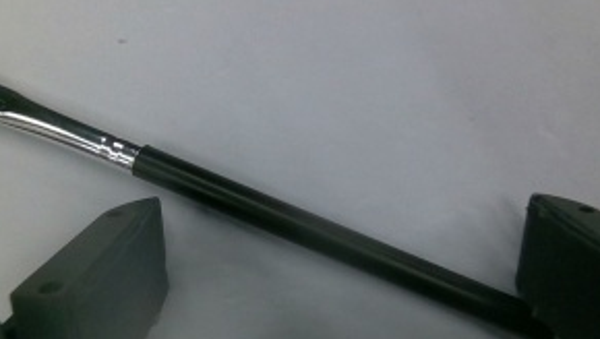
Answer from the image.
Operator: Find the distance between the spot at pixel (425, 19) and the camera. Give it in mm.
Robot: ~112 mm.
Operator: Quick one: depth of the spot at pixel (443, 23), in mm?
Robot: ~111 mm.
Operator: From this vantage point, how far off is the spot at pixel (158, 21), in mm?
Robot: ~114 mm.
Operator: The spot at pixel (23, 127) — depth, in mm?
Robot: ~108 mm.
